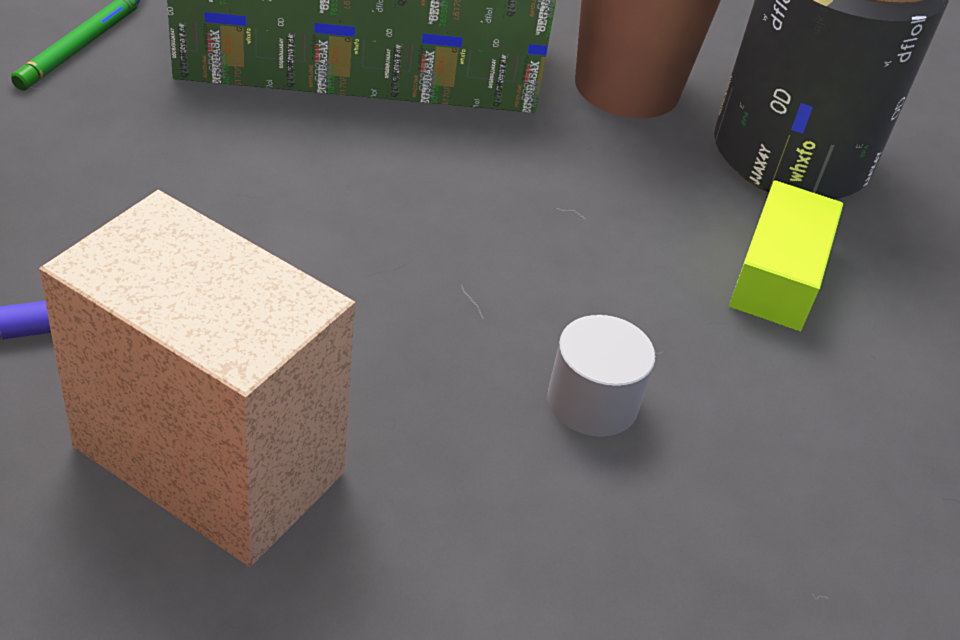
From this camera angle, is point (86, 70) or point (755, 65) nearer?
point (755, 65)

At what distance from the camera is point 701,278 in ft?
1.74

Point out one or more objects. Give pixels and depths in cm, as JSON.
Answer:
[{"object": "block", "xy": [787, 256], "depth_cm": 50.7}, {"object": "cylinder", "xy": [600, 375], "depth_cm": 44.0}]

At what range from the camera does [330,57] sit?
58.1 centimetres

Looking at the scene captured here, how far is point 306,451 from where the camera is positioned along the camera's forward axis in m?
0.39

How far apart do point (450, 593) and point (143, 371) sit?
125 mm

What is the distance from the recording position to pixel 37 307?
0.46m

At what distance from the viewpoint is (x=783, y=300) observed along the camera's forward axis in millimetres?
506

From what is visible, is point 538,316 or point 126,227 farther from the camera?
point 538,316

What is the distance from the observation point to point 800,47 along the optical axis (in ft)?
1.72

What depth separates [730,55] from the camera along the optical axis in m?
0.67

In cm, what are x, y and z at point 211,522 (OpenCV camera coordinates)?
(-8.9, 6.7, 39.7)

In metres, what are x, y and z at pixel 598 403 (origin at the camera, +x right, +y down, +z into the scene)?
(0.044, 0.031, 0.446)

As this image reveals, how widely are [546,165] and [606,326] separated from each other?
0.464 ft

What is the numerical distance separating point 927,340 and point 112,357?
1.120ft

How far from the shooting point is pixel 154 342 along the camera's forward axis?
0.35 m

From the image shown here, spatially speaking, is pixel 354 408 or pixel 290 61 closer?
pixel 354 408

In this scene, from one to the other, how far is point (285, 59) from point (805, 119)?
247 mm
